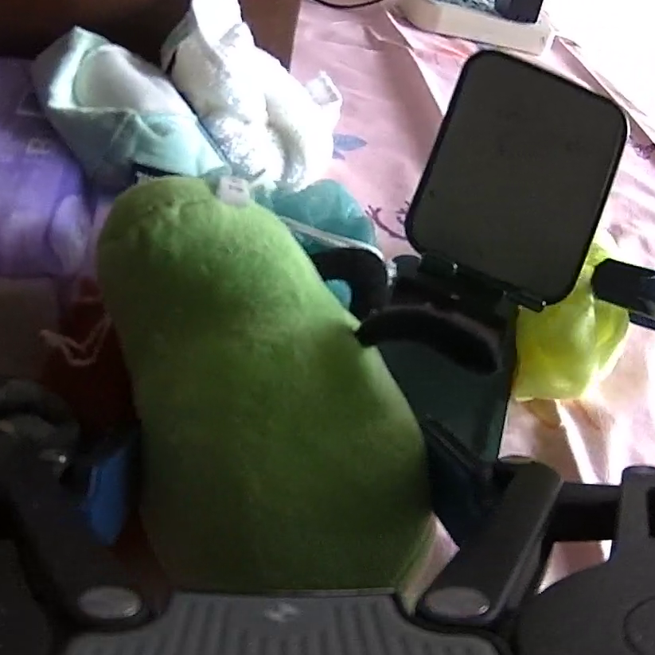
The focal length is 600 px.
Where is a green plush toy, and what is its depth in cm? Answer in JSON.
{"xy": [260, 386], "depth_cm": 12.7}
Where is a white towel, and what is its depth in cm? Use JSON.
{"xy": [244, 99], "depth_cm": 26.3}
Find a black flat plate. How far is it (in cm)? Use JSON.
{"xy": [519, 179], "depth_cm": 20.5}
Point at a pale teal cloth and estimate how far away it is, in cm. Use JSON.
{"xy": [109, 115], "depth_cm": 20.9}
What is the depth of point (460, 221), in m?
0.212
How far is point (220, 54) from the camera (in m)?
0.256
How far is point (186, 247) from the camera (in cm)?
14.9
